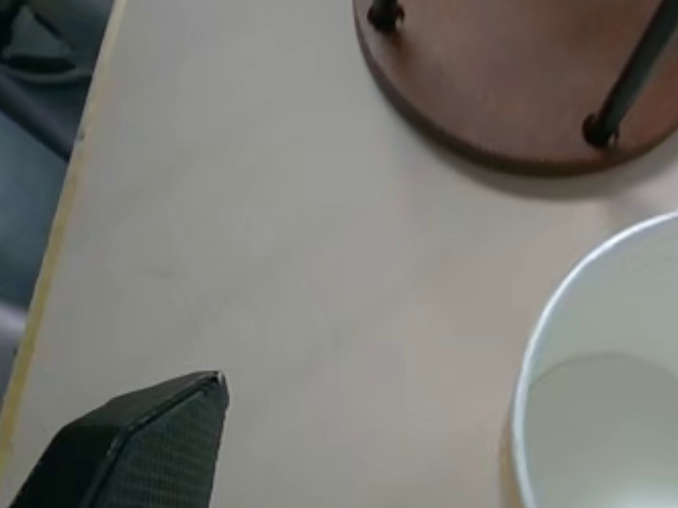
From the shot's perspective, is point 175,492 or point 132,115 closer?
point 175,492

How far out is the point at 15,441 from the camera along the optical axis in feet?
0.665

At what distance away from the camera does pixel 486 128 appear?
0.213m

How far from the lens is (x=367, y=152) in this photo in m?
0.219

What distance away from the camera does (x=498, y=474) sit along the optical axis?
193mm

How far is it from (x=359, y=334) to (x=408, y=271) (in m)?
0.021

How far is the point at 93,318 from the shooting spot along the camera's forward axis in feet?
0.686

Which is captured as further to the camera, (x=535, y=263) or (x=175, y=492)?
(x=535, y=263)

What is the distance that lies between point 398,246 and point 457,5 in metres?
0.069

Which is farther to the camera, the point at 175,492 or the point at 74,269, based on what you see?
the point at 74,269

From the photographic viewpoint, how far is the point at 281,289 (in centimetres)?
20.9

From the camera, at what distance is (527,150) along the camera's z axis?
0.693 ft

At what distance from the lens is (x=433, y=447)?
0.196 metres

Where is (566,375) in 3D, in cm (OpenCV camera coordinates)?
(5.6, 3.0, 19.4)

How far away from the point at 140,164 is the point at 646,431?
146 mm

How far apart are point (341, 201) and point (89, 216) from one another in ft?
0.212

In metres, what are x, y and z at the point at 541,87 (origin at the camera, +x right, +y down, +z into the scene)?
(0.055, -0.045, 0.216)

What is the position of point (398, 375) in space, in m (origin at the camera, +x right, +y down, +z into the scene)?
(0.015, 0.031, 0.202)

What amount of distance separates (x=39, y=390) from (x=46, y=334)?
0.045 feet

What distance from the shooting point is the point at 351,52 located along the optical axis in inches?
8.93

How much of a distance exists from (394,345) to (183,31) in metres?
0.103
